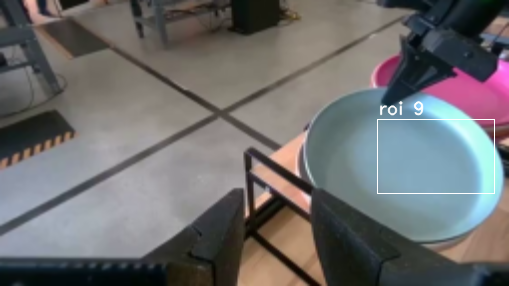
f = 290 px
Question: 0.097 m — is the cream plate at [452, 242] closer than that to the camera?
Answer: no

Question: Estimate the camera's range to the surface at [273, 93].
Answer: 2.56 m

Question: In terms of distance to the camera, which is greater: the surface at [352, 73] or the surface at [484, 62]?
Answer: the surface at [352, 73]

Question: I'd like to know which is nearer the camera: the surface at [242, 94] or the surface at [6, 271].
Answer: the surface at [6, 271]

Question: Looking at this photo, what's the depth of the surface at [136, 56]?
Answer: 3.22 m

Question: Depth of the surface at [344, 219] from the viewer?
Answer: 0.08 m

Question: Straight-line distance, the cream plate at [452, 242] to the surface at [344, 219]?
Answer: 0.23 m

